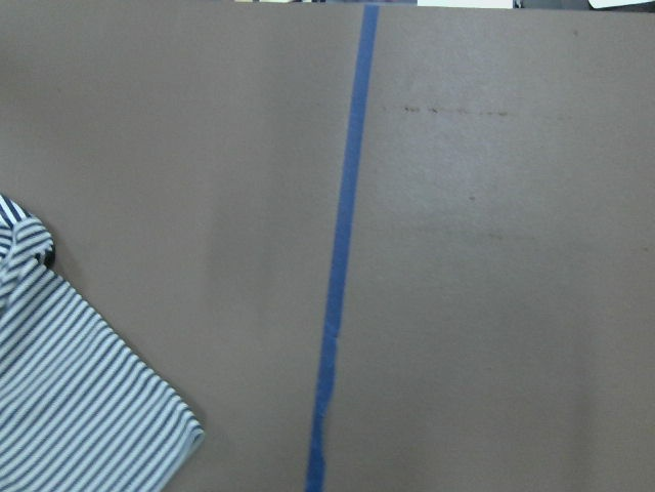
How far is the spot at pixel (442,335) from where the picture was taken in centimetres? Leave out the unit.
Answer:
27.1
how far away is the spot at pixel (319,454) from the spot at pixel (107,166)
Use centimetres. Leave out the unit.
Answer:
23.0
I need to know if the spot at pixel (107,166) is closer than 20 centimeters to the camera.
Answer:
no
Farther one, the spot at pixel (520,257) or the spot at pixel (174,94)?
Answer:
spot at pixel (174,94)
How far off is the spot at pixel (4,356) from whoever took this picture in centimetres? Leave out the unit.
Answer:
28.8
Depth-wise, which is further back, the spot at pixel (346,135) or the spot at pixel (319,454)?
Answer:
spot at pixel (346,135)
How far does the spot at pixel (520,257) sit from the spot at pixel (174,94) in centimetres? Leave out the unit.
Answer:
25.1
